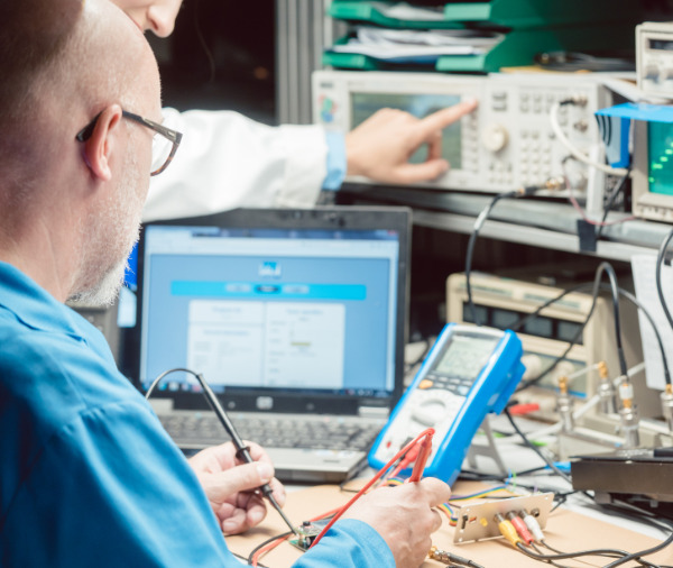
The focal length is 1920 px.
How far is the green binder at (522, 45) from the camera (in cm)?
245.9
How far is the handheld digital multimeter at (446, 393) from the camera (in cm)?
213.3
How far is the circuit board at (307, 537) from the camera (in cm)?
198.1
